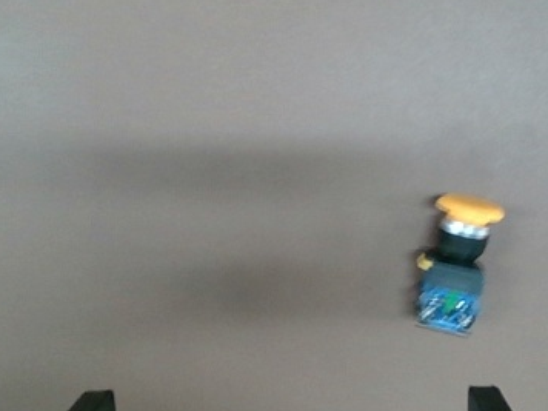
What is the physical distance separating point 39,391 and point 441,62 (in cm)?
34.2

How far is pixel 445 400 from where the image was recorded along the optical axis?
0.38 metres

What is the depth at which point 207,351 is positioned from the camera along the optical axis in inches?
15.71

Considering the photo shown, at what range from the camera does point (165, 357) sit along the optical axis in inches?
15.93

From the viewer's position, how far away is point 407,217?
36.5cm

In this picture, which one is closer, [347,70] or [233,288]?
[347,70]

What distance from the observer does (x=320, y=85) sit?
1.184ft

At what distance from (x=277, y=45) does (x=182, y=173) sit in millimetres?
100

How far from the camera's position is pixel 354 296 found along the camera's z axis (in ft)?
1.24

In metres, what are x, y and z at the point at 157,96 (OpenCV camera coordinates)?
(-0.072, -0.069, 0.379)

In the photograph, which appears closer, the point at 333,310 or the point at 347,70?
the point at 347,70

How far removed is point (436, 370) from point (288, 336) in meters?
0.10

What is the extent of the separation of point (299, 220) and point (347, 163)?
0.05 m

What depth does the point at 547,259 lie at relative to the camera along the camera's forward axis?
1.162ft

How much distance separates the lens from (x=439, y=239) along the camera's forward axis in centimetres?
34.3

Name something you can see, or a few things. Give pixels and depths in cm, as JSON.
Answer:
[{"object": "button", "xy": [459, 262], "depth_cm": 34.0}]

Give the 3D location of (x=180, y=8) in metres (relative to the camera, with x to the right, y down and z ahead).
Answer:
(-0.057, -0.121, 0.368)

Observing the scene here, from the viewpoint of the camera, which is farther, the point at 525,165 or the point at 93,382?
the point at 93,382
